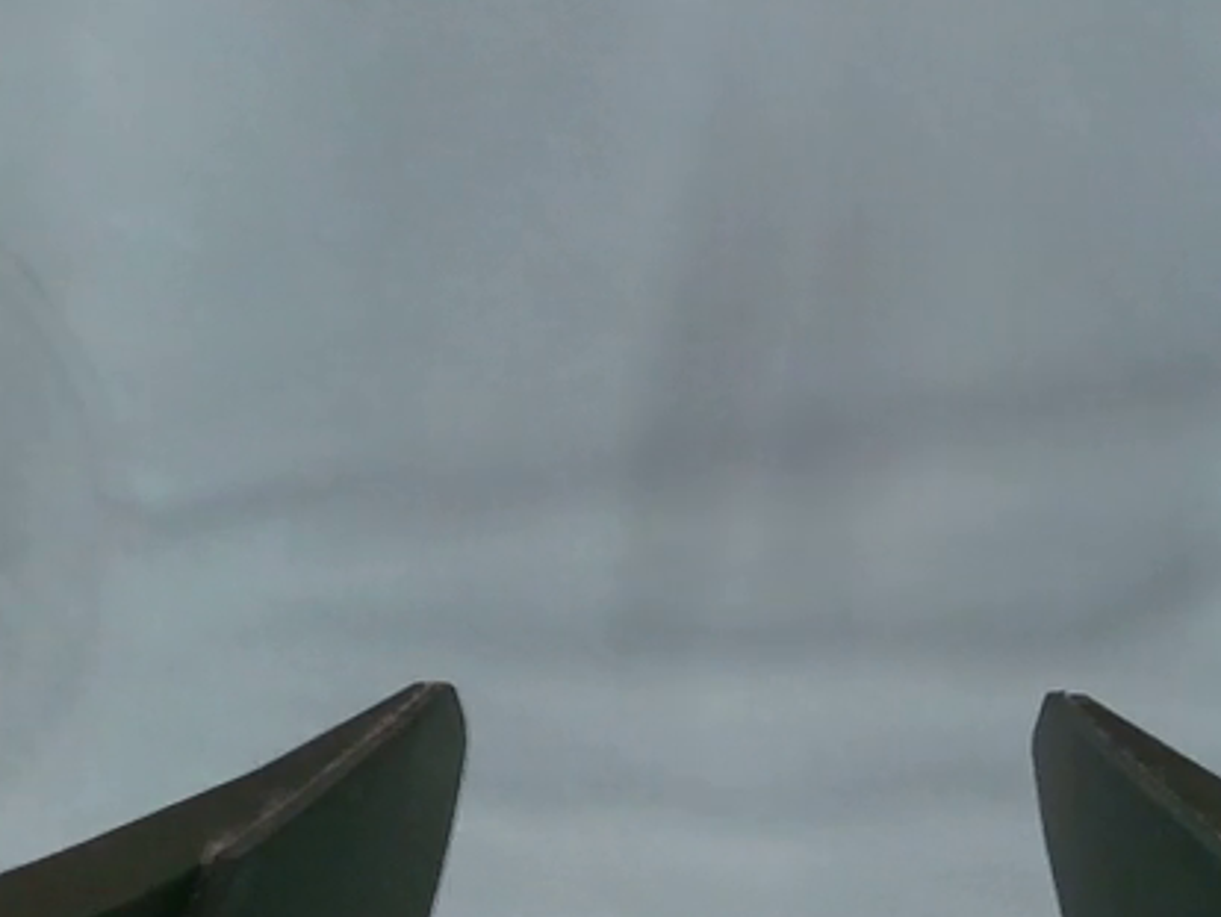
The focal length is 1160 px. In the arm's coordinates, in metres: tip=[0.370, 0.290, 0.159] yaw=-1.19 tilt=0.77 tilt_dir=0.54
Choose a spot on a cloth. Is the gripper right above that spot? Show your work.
Cloth: pixel (768, 328)
Spot straight below the gripper: (837, 586)
Error right in the picture ≈ -0.018 m
Error up in the picture ≈ 0.063 m
Picture right, in the arm's axes = (cos(yaw), sin(yaw)) = (cos(-1.19), sin(-1.19)) = (0.372, -0.928)
Picture up, in the arm's axes = (-sin(yaw), cos(yaw)) = (0.928, 0.372)
Move = error right × picture right + error up × picture up = -0.018 × (0.372, -0.928) + 0.063 × (0.928, 0.372) = (0.052, 0.040) m
Target = tip + move = (0.370, 0.290) + (0.052, 0.040) = (0.422, 0.330) m
Length of the move = √(0.052² + 0.040²) = 0.066 m
Lined up (within 0.02 m)? 0.066 ≥ 0.02, so no
